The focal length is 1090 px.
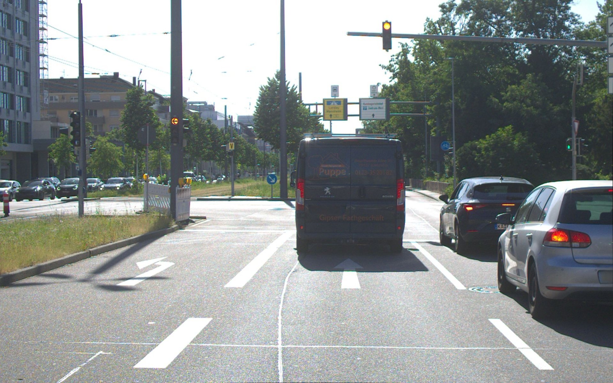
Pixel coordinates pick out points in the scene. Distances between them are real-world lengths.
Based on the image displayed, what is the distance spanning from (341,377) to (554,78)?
7334cm

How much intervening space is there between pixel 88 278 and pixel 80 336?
541 cm

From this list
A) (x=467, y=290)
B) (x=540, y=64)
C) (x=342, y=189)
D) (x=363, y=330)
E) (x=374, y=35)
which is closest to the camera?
(x=363, y=330)

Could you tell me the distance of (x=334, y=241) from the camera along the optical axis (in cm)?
2099

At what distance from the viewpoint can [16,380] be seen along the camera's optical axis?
790 centimetres

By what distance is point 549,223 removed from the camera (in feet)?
38.6

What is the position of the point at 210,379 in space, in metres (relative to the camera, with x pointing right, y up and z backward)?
(-0.71, -1.43, -8.20)

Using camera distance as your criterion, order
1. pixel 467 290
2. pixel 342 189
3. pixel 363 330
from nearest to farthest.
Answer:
pixel 363 330, pixel 467 290, pixel 342 189

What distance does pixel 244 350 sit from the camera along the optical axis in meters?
9.46

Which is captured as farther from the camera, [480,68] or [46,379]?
[480,68]

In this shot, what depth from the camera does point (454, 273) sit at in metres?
17.0

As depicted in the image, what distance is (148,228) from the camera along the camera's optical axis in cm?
2540

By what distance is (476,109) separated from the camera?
7361 centimetres

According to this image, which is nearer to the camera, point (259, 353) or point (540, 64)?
point (259, 353)

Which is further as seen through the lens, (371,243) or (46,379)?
(371,243)

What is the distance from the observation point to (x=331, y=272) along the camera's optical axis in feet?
55.4

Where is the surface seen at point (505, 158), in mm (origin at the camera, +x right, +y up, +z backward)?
(12285, 1770, -66977)

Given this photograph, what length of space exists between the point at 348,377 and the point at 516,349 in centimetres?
207

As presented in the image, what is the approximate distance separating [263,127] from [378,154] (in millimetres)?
49680

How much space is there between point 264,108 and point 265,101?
3.39 feet

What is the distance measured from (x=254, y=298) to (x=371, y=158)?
7.20 meters

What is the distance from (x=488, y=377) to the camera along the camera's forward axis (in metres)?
8.29

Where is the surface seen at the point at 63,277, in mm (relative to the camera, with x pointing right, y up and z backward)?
(-3470, -1280, -15748)
